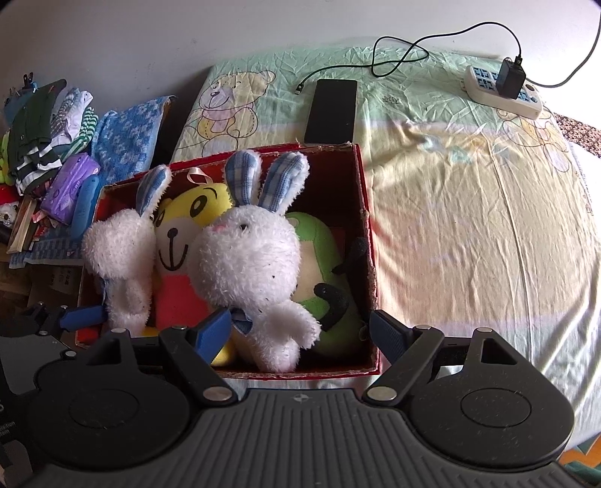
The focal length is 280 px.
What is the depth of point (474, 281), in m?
0.30
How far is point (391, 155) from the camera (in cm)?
37.1
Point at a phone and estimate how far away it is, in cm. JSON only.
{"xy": [330, 124], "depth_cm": 40.3}
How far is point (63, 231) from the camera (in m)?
0.45
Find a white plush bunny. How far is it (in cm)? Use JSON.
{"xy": [245, 259], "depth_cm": 15.7}
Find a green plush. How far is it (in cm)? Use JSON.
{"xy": [320, 256], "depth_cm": 21.9}
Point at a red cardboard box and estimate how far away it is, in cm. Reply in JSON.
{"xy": [334, 195], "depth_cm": 30.0}
